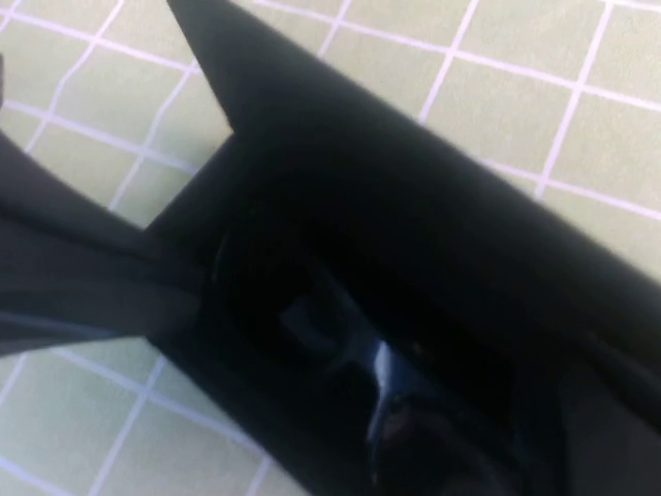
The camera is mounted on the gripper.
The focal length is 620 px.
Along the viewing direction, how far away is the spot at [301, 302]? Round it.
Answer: Approximately 21 centimetres.
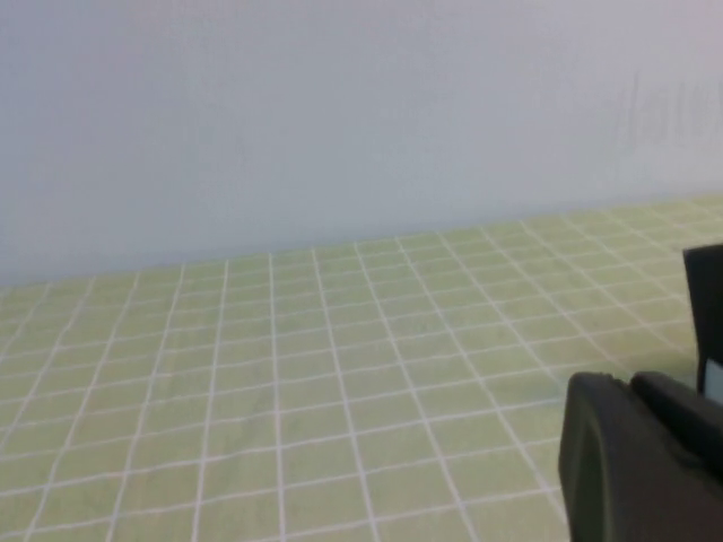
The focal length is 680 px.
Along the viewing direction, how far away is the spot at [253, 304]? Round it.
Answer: Approximately 63 centimetres.
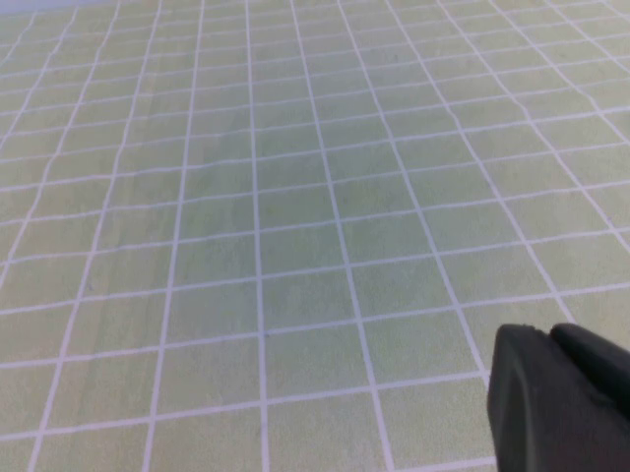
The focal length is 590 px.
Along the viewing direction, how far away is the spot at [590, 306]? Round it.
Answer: Approximately 30 centimetres.
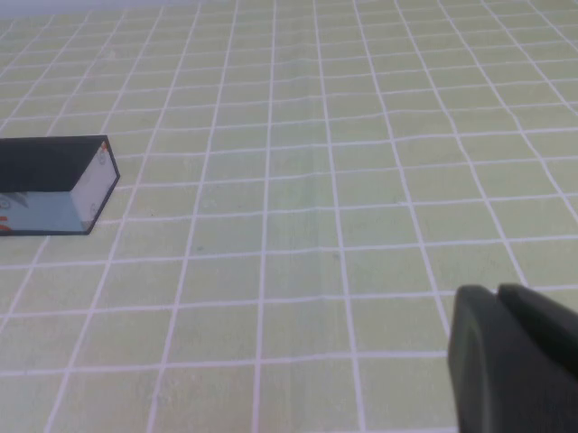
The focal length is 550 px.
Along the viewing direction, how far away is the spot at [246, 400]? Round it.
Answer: Approximately 25 centimetres.
